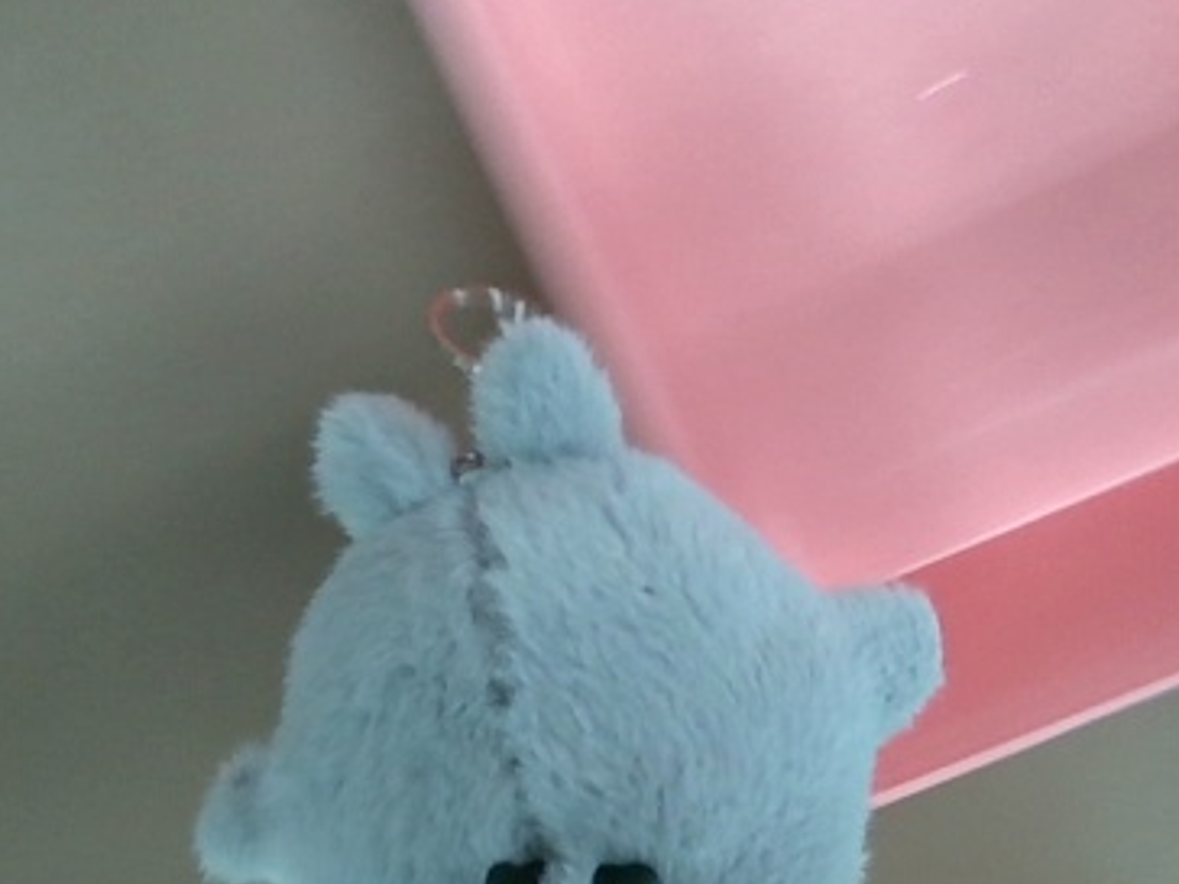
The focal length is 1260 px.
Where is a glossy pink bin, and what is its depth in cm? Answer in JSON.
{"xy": [1038, 114], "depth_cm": 38.6}
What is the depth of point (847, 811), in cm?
15.9
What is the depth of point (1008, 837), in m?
0.487
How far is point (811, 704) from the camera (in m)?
0.160
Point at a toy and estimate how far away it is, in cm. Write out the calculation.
Position in the image: (561, 665)
Edge pixels: (323, 590), (862, 860)
Span in pixels = sqrt((862 - 323)^2 + (860 - 590)^2) = 603 px
Actual span ≈ 8.0 cm
Depth = focal length * actual span / span in pixels = 1260 * 8.0 / 603 = 16.7 cm
